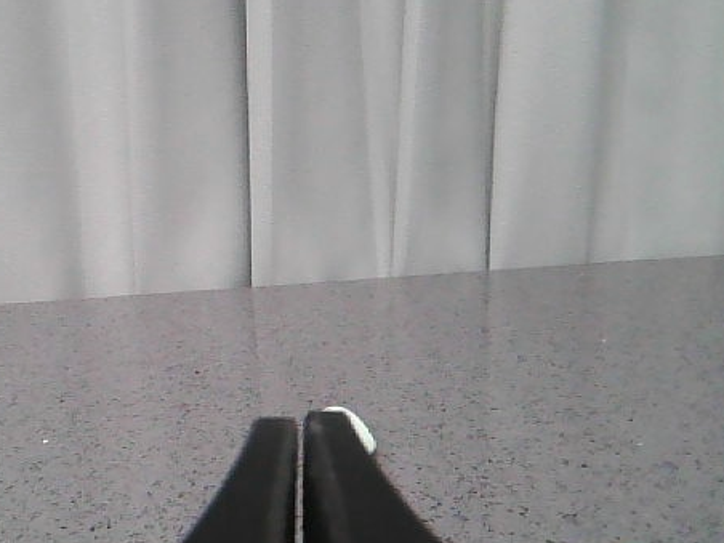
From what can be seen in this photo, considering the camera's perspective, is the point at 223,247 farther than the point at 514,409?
Yes

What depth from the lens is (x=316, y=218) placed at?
0.738 metres

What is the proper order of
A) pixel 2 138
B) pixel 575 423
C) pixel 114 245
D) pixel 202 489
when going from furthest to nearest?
pixel 114 245 → pixel 2 138 → pixel 575 423 → pixel 202 489

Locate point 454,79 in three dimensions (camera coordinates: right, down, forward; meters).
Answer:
(0.084, -0.176, 0.732)

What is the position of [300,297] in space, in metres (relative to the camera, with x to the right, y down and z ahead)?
(-0.055, 0.023, 0.699)

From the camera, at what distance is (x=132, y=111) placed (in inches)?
26.45

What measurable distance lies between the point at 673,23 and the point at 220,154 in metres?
0.449

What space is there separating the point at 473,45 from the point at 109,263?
390 mm

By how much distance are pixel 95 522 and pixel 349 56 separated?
49.0 centimetres

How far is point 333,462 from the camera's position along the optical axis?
9.9 centimetres

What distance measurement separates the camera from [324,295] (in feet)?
2.311

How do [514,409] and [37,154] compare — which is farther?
[37,154]

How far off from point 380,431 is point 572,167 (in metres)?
0.414

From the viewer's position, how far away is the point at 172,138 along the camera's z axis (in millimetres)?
687

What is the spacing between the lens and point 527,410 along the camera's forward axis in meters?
0.479

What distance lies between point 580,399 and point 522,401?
1.36 inches

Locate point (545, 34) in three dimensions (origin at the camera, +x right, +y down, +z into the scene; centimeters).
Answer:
(16.3, -21.3, 72.7)

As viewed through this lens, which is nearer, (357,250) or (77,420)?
(77,420)

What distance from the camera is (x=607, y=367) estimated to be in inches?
21.39

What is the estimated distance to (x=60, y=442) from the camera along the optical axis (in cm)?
43.6

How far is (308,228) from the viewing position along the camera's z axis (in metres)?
0.737

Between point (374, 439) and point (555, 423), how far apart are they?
0.105 metres

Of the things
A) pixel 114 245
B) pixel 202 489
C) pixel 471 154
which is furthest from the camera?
pixel 471 154
